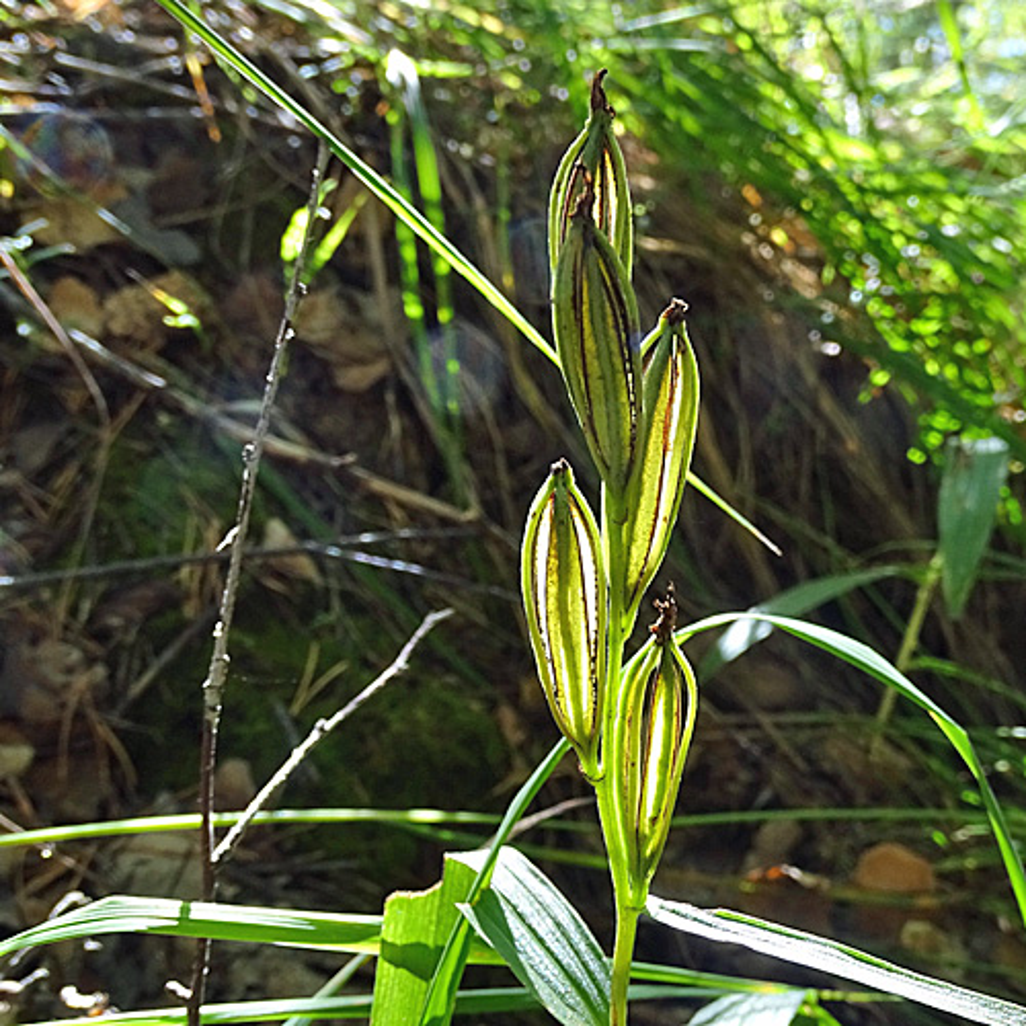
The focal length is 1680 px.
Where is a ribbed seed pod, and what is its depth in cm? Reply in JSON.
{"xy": [661, 452], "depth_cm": 11.9}
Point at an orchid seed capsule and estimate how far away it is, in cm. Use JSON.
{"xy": [567, 608], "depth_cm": 12.1}
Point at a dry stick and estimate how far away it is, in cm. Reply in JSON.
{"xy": [321, 735], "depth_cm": 15.0}
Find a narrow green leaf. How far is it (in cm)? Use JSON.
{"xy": [784, 606], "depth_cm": 21.3}
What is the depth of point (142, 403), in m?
0.243
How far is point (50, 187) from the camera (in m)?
0.252
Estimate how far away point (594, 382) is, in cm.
11.5
